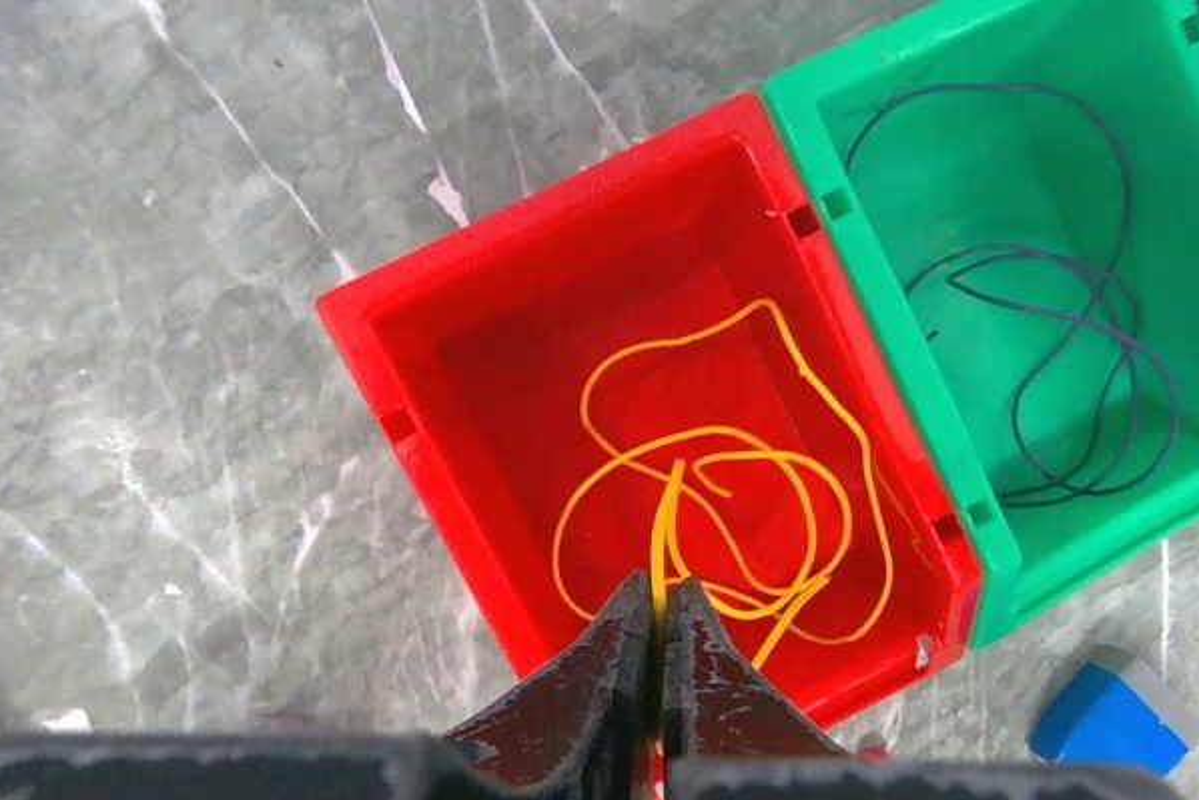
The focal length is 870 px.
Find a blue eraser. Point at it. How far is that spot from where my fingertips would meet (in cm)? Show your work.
Where the fingertips would meet: at (666, 588), depth ~ 14.9 cm
Blue eraser: at (1113, 720), depth ~ 30.6 cm
Forward = object depth - fingertip depth = 30.6 - 14.9 = 15.7 cm
Right of the fingertips ~ 15.2 cm
Down from the fingertips ~ 6.6 cm
Distance = sqrt(forward**2 + right**2 + down**2) = sqrt(15.7**2 + 15.2**2 + 6.6**2) = 22.8 cm
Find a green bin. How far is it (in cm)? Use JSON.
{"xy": [983, 169], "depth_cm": 30.1}
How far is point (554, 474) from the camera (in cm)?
28.8
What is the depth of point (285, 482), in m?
0.28
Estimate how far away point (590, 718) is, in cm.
8.4
